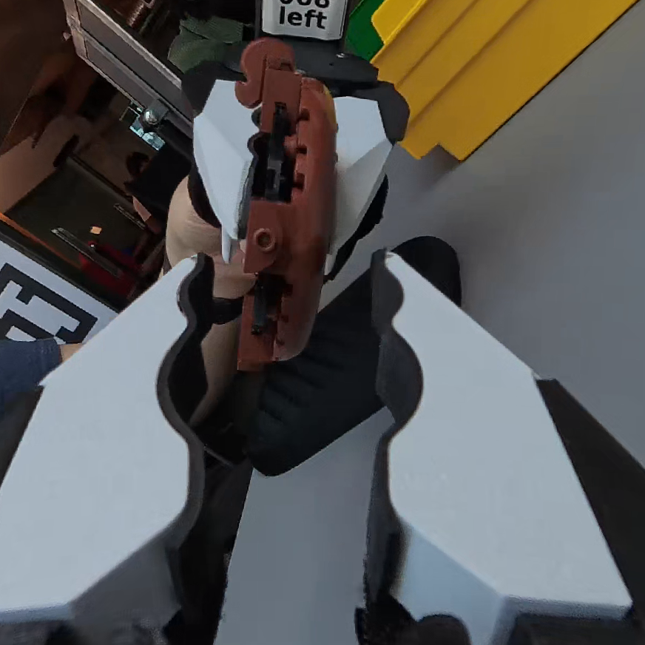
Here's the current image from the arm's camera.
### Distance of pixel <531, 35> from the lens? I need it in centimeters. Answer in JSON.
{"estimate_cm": 38.4}

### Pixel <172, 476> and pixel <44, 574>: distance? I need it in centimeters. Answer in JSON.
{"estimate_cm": 1.8}

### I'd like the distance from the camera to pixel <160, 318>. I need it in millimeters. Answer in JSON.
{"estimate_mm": 107}

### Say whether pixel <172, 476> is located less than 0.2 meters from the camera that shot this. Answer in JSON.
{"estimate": true}

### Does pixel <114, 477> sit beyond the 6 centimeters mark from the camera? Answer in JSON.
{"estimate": true}

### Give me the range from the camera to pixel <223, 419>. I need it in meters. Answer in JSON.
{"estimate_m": 0.529}

